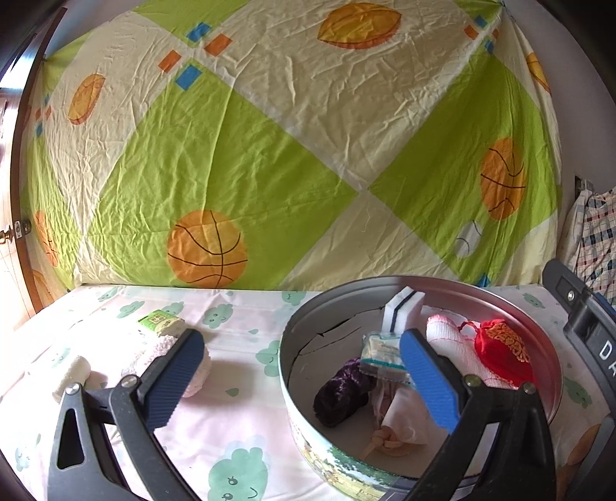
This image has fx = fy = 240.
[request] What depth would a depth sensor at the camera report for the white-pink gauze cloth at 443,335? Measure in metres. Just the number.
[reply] 0.194
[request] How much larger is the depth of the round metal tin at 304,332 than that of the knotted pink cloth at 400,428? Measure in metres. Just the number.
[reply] 0.124
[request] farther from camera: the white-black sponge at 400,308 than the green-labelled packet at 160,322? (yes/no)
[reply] no
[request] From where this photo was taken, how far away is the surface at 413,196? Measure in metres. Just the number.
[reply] 0.337
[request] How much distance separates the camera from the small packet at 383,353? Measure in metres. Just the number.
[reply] 0.156
